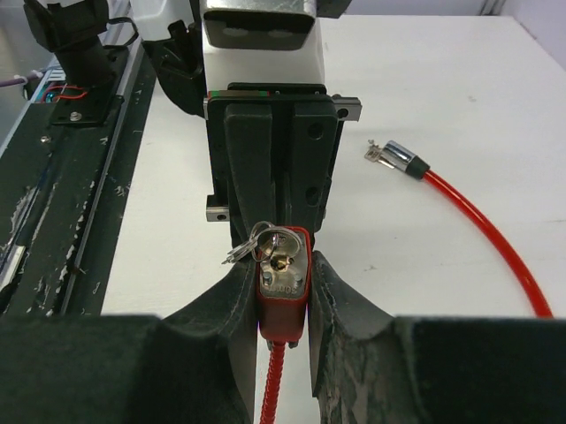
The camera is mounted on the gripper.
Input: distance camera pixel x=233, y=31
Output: approx. 133 millimetres
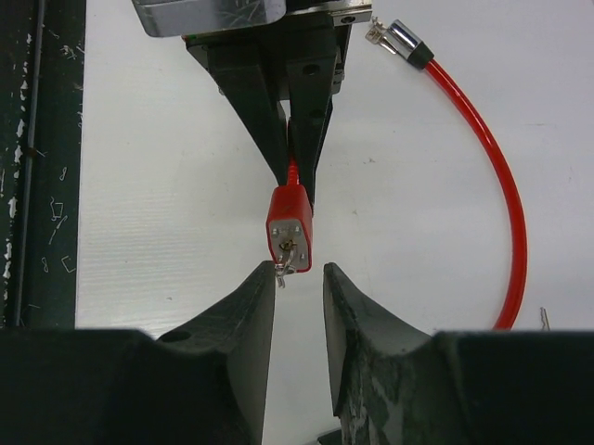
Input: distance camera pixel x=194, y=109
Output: approx. 341 millimetres
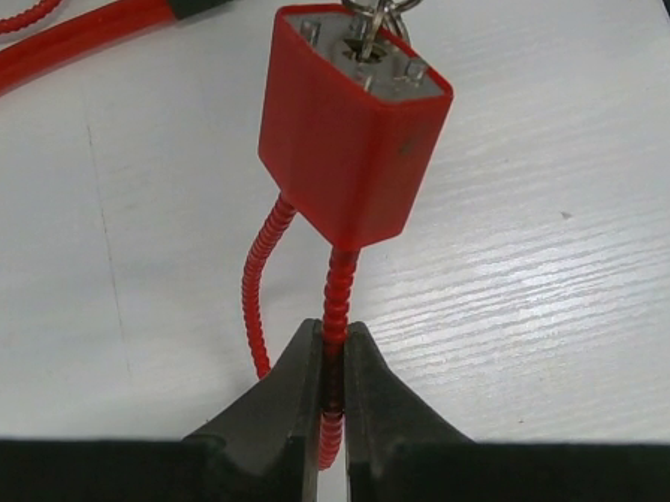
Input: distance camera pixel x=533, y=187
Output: approx. 220 millimetres
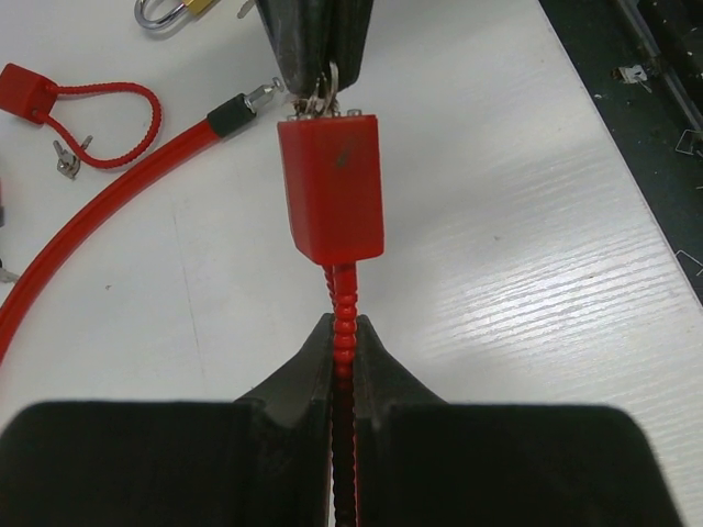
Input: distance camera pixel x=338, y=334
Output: approx. 105 millimetres
